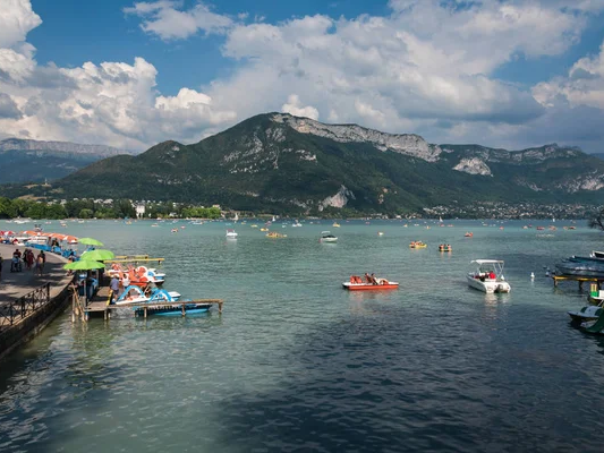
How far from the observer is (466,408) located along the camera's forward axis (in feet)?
65.6

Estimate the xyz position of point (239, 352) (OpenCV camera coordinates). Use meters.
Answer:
(-3.69, 7.51, 28.29)

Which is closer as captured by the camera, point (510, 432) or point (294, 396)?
point (510, 432)

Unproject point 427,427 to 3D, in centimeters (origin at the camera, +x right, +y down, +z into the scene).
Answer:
(486, 778, 1822)

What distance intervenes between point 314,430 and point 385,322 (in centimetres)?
1957

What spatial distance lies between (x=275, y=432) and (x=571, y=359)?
61.8ft

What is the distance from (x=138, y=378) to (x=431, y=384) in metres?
14.4

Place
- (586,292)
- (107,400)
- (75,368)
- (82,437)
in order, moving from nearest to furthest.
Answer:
(82,437), (107,400), (75,368), (586,292)

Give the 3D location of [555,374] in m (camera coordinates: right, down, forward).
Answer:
(13.15, 7.67, 24.26)

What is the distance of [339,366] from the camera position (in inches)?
1004

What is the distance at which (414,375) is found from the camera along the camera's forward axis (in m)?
24.1

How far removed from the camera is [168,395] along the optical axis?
21452 mm

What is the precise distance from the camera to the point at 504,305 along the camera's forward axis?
146 ft

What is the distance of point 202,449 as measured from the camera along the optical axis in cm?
1664

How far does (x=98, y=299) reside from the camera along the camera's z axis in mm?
42720

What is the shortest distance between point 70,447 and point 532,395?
19.0 metres

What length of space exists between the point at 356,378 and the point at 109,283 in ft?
122

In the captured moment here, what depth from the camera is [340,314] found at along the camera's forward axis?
130 ft

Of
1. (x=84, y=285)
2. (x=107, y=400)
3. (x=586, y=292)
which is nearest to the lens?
(x=107, y=400)

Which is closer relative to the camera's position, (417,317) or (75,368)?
(75,368)

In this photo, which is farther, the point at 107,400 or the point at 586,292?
the point at 586,292

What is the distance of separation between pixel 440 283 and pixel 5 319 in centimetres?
4625

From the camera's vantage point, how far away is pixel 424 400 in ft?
68.4
